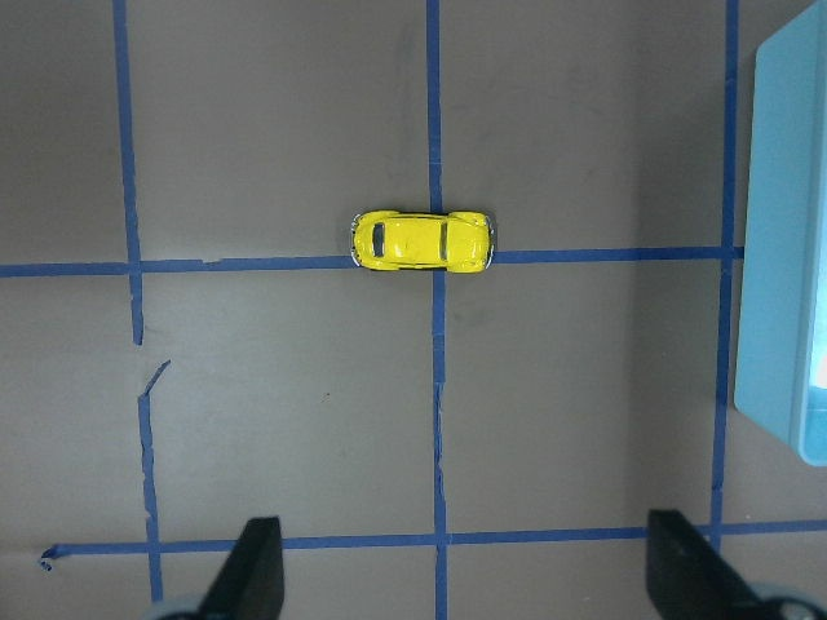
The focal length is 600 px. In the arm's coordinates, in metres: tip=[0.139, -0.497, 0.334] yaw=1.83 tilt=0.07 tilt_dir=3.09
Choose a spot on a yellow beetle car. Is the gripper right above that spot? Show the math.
Yellow beetle car: at (389, 239)
Spot straight below the gripper: (423, 360)
Gap right in the picture ≈ -0.025 m
Gap up in the picture ≈ 0.099 m
Picture right, in the arm's axes = (cos(yaw), sin(yaw)) = (cos(1.83), sin(1.83)) = (-0.256, 0.967)
Picture up, in the arm's axes = (-sin(yaw), cos(yaw)) = (-0.967, -0.256)
Move = gap right × picture right + gap up × picture up = -0.025 × (-0.256, 0.967) + 0.099 × (-0.967, -0.256) = (-0.089, -0.050) m
New position = tip + move = (0.139, -0.497) + (-0.089, -0.050) = (0.050, -0.547) m
Length of the move = √((-0.089)² + (-0.050)²) = 0.102 m
Lined up (within 0.02 m)? 0.102 ≥ 0.02, so no
